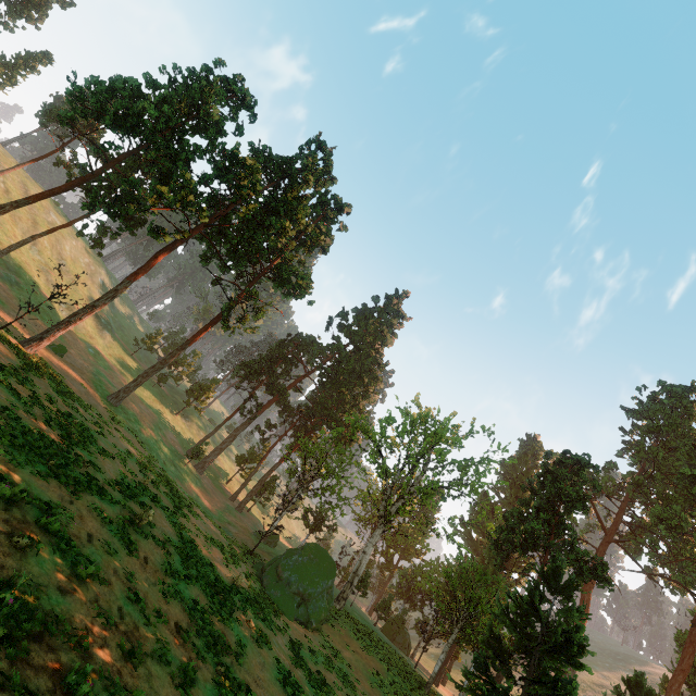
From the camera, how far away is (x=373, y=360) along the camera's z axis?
53.9m

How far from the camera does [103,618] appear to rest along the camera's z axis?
9.02m

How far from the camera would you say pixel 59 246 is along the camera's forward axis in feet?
193

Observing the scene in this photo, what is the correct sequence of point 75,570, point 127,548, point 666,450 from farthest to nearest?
point 666,450 > point 127,548 > point 75,570

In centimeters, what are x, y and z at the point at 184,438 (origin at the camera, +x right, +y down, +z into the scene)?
(-2421, 1343, 5147)

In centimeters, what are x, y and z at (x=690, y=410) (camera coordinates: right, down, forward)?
(5068, 927, 5156)

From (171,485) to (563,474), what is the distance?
3448cm

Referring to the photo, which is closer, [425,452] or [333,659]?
[333,659]

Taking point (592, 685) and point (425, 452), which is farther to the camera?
point (592, 685)

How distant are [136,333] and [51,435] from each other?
212 ft

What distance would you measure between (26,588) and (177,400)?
5993 cm

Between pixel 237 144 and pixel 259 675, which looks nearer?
pixel 259 675

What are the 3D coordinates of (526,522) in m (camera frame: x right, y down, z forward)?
(15.26, 14.89, 29.69)

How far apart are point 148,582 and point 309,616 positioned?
18.2 m

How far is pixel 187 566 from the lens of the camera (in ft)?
53.9

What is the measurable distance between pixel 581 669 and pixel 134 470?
98.8ft

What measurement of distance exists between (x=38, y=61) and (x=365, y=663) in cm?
8826

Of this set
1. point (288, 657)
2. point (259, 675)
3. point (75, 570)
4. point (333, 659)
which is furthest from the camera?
point (333, 659)

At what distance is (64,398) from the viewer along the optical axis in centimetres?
2314

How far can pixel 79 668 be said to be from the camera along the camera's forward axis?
23.4 ft

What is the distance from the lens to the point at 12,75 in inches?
2040

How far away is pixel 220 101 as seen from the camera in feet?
111

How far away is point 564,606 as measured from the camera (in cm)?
2703
